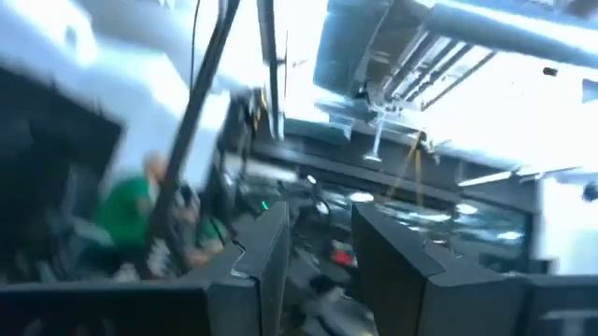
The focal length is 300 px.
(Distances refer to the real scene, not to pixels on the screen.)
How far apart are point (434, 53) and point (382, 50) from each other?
0.470 meters

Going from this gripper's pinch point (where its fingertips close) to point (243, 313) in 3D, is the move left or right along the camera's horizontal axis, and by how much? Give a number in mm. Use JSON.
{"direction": "left", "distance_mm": 19}

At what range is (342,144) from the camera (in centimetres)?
461.4

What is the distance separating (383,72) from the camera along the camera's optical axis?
298.6 cm

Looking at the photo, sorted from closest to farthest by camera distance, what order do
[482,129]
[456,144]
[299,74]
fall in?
[299,74] → [482,129] → [456,144]

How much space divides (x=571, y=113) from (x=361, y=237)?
3.928m

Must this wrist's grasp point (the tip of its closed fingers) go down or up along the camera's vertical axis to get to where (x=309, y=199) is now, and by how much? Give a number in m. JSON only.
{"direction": "down", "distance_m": 0.055}

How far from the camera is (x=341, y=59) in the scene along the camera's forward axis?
291.6 cm

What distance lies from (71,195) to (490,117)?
404.1 cm

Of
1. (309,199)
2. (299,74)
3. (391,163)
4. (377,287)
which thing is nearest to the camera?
(377,287)

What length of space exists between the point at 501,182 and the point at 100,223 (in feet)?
16.728

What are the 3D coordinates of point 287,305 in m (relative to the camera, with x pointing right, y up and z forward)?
(-0.013, -0.178, 0.387)

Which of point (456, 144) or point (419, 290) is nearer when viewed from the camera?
point (419, 290)

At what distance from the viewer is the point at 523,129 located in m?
3.360

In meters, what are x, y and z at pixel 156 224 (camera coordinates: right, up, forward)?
(-0.352, -0.146, 0.756)

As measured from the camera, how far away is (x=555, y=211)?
3979 mm

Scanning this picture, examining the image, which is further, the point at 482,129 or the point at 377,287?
the point at 482,129

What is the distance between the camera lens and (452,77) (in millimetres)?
2948

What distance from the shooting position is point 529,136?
346.0 centimetres

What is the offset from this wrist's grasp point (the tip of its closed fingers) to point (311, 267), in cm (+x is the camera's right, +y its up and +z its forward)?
(0.7, -11.1, 28.0)

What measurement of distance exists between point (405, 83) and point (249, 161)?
2377 mm

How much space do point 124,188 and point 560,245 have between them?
4.848 m

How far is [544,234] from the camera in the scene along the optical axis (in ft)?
13.092

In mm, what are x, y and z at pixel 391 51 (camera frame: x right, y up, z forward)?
(829, 1016, 2693)

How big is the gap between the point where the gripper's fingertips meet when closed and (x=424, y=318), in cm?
5.2

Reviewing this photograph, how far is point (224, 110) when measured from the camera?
4.070m

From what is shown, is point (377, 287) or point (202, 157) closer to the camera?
point (377, 287)
